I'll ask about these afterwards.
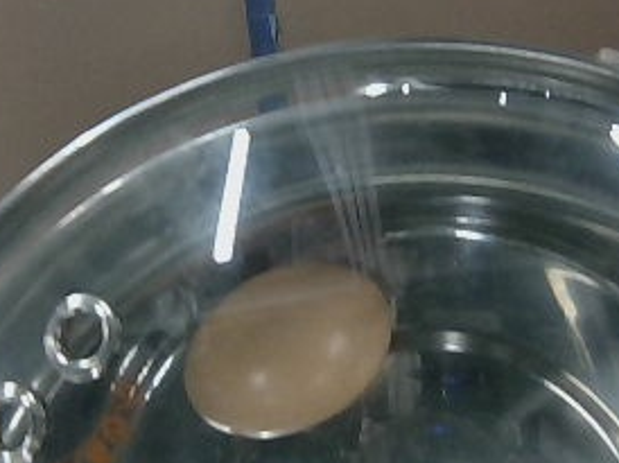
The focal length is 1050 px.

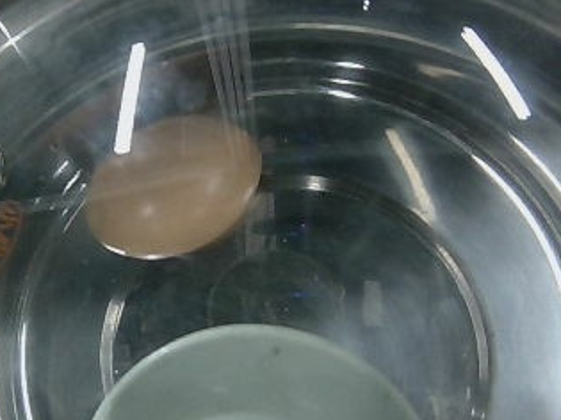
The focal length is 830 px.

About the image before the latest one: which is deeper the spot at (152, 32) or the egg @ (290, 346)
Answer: the spot at (152, 32)
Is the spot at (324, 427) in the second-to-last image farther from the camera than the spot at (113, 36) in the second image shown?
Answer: yes
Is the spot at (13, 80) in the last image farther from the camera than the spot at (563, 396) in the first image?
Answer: no
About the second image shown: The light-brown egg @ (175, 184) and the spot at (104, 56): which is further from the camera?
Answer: the light-brown egg @ (175, 184)
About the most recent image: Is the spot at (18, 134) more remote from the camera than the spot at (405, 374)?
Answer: no
